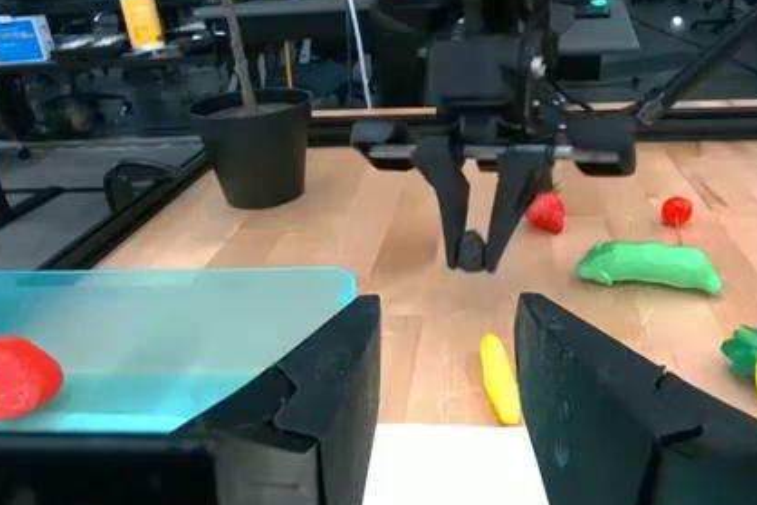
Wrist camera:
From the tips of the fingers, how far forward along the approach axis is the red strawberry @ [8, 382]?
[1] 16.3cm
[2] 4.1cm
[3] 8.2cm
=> 1
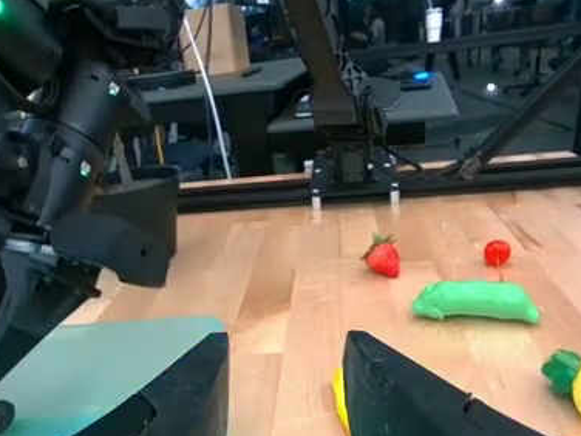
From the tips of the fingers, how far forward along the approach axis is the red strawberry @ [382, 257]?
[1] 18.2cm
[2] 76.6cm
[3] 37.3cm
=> 3
